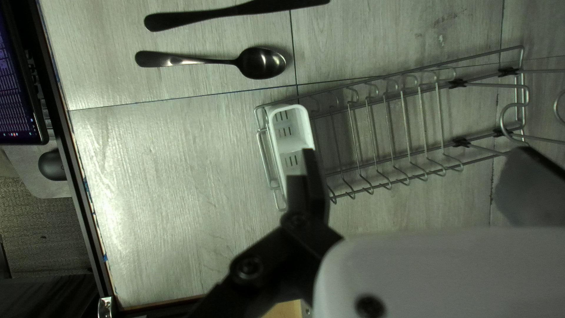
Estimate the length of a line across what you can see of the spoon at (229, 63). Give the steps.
Actual size ≈ 19.4 cm
Endpoints: (137, 63), (285, 63)
Size in the image = 285 - 137 = 148 px
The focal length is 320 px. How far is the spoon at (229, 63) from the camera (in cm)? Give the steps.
Distance from the camera = focal length · actual size / size in the image = 320 · 19.4 / 148 = 41.9 cm
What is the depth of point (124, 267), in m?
0.478
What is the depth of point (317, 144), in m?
0.466
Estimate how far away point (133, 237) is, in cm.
46.9
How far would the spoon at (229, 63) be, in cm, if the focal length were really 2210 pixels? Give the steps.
Distance from the camera = focal length · actual size / size in the image = 2210 · 19.4 / 148 = 289.7 cm
